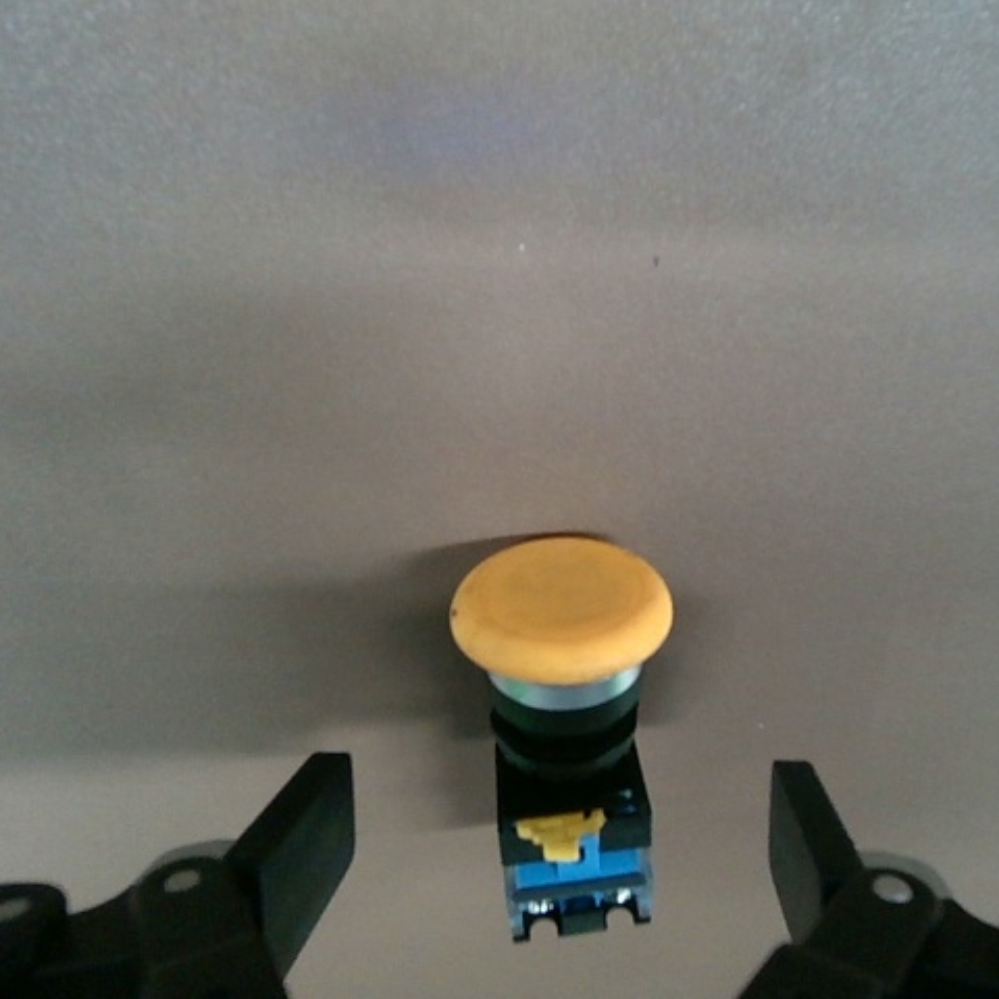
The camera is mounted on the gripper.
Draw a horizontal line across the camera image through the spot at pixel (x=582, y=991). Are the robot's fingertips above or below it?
above
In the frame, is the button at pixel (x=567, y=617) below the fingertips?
no
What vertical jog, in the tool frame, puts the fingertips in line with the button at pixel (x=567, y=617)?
up by 4.6 centimeters
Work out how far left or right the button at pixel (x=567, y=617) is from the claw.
right by 0.3 centimeters
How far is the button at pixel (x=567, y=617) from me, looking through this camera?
13.8 centimeters
